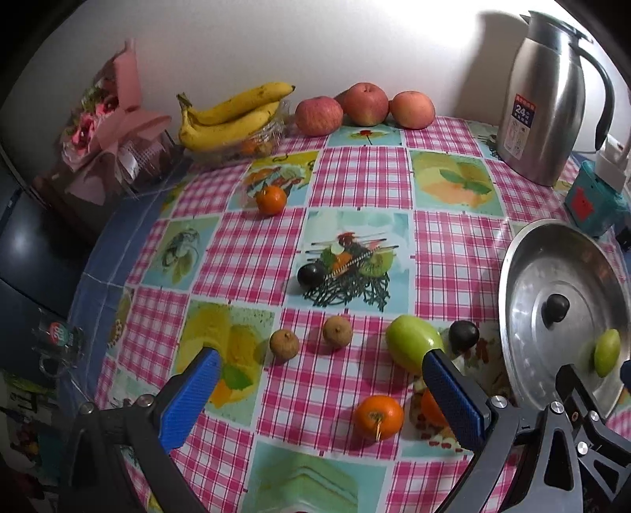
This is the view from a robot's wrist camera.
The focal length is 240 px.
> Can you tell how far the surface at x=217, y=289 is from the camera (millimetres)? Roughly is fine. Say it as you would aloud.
two hundred fifty-eight millimetres
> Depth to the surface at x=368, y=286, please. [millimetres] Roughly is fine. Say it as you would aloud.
two hundred twenty-three millimetres
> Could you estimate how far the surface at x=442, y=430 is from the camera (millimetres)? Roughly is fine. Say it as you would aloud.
one hundred fifty-one millimetres
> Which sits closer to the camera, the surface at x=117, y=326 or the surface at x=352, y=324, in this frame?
the surface at x=352, y=324
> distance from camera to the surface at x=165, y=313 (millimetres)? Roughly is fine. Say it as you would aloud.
two hundred sixty-two millimetres
